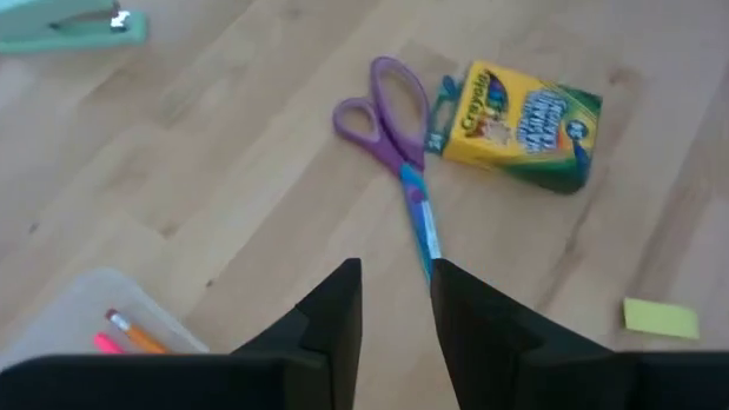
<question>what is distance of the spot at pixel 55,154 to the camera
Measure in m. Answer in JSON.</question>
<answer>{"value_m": 0.290}</answer>
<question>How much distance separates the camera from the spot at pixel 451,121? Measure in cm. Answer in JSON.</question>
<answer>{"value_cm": 27.7}</answer>
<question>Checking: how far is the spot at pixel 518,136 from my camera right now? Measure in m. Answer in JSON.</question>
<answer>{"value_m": 0.267}</answer>
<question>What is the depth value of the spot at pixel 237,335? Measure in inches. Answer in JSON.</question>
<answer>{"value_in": 9.6}</answer>
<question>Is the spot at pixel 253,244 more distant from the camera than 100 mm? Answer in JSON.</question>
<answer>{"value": true}</answer>
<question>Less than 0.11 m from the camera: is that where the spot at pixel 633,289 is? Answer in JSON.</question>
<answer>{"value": false}</answer>
